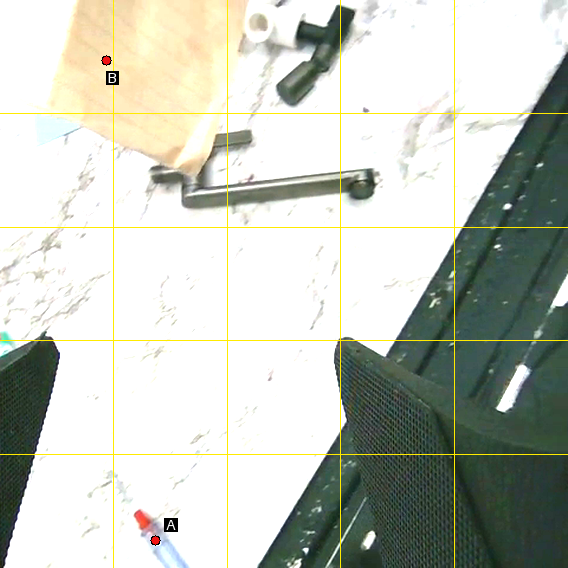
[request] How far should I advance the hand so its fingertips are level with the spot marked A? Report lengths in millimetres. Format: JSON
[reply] {"result_mm": 7}
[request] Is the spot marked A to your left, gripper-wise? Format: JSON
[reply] {"result": true}
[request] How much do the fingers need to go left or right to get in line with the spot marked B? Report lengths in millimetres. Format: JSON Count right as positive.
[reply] {"right_mm": -30}
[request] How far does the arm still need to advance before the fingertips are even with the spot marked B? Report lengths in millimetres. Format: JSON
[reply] {"result_mm": 79}
